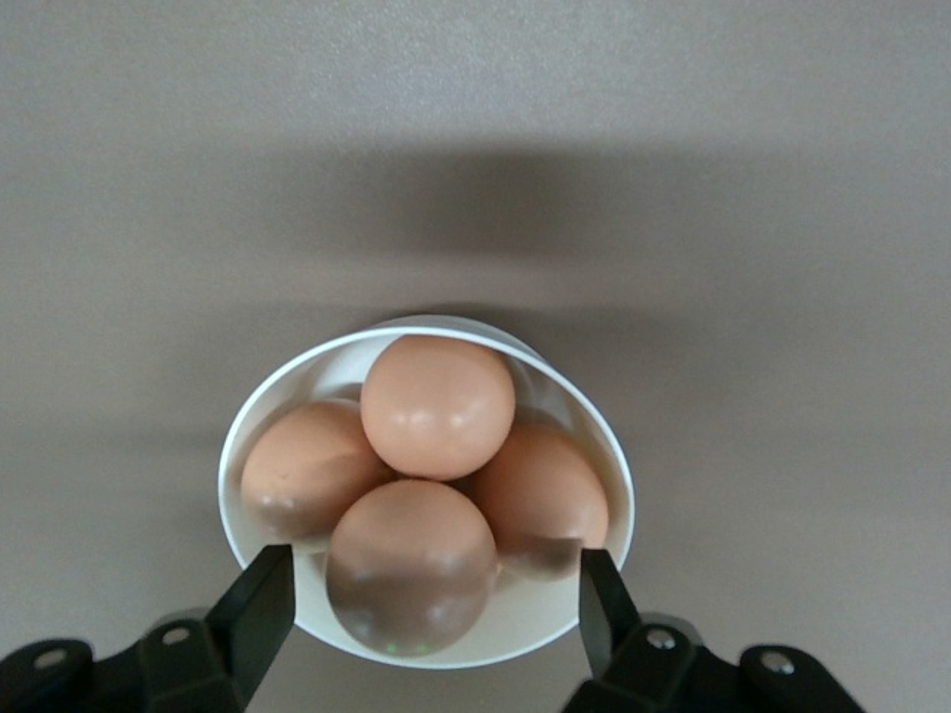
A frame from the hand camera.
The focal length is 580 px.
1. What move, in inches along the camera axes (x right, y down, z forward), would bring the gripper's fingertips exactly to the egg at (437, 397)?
(0.0, -2.0, -0.8)
